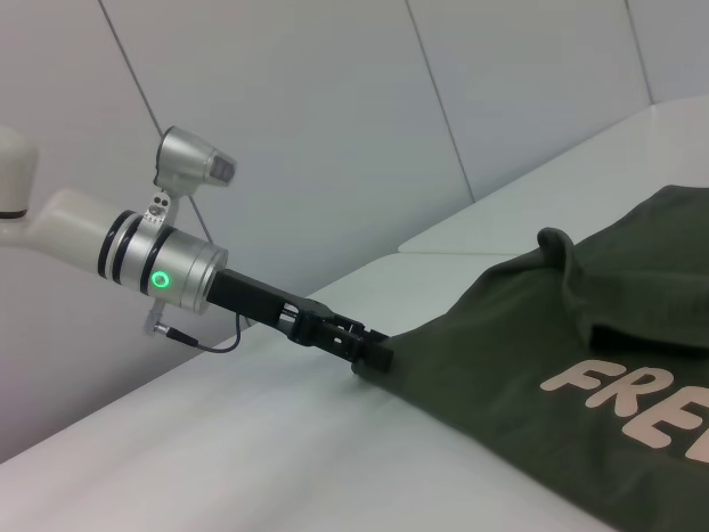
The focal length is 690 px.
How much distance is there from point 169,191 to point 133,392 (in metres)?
0.353

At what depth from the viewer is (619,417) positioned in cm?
38.2

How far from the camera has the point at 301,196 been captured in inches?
38.03

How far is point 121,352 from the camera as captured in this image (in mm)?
871

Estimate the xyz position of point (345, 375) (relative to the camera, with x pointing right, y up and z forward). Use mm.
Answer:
(-7, -96, 602)

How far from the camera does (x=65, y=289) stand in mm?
831

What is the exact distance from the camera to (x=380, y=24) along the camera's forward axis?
0.999 metres

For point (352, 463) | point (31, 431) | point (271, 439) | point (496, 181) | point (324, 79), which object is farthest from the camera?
point (496, 181)

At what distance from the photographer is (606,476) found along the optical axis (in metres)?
0.334

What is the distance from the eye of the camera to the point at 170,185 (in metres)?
0.521

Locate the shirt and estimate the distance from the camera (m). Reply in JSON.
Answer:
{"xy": [585, 321], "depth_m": 0.487}

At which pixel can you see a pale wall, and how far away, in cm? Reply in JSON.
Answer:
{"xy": [334, 104], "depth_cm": 97.7}

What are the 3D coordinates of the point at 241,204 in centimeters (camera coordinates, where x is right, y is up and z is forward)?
(-15.3, 8.3, 93.1)

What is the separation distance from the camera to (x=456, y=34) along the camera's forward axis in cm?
105.4

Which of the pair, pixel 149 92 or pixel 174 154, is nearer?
pixel 174 154

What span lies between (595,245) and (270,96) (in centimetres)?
48.7

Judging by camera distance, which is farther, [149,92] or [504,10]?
[504,10]

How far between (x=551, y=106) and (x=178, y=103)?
607 mm

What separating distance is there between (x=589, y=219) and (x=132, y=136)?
556 millimetres
